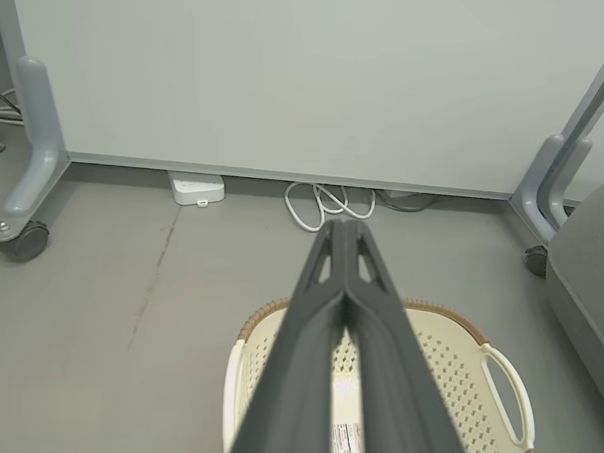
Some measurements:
estimated depth of the surface at (286, 191):
86 centimeters.
farther object (the surface at (112, 10) | the surface at (553, 146)):
The surface at (553, 146).
nearest to cam (the surface at (243, 349)|the surface at (118, 92)):
The surface at (243, 349).
camera depth of the surface at (39, 276):
63 centimeters.
